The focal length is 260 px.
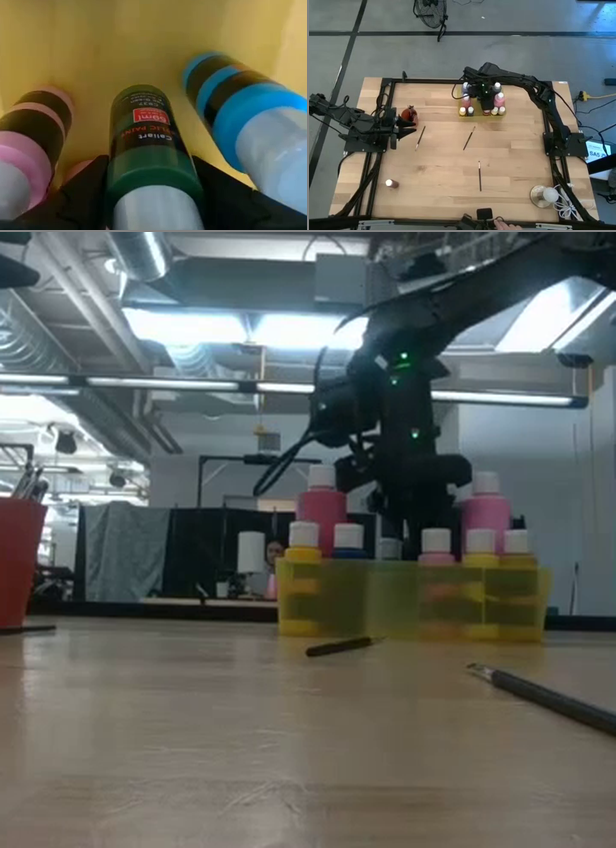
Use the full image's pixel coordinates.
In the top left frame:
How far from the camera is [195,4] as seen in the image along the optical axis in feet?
0.489

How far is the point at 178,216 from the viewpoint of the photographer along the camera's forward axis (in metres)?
0.067

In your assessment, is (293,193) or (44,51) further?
(44,51)

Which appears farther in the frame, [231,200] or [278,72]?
[278,72]

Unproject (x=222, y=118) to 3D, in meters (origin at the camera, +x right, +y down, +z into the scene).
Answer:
(0.025, 0.001, 0.099)

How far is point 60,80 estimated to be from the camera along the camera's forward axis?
15.7 centimetres

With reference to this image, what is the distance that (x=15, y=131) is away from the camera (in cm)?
10.0

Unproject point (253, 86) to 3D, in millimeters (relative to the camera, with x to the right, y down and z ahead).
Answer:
(35, -10, 100)

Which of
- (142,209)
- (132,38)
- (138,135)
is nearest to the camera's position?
(142,209)

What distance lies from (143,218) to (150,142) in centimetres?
2.8

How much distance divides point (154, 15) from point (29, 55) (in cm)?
7.6

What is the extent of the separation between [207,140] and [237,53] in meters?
0.059

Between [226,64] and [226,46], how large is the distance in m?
0.035

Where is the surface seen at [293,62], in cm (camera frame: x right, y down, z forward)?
(8.2, -3.1, 16.8)

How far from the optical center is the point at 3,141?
92mm

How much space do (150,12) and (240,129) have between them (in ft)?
0.294

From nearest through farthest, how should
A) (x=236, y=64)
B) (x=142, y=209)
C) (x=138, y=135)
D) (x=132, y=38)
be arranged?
(x=142, y=209) → (x=138, y=135) → (x=236, y=64) → (x=132, y=38)

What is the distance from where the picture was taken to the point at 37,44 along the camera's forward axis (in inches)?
5.79

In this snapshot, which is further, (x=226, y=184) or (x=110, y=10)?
(x=110, y=10)

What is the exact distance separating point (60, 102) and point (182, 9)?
0.085 meters

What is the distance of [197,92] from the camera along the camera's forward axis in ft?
0.426

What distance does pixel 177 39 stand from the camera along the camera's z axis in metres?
0.155

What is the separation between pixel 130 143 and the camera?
0.295ft
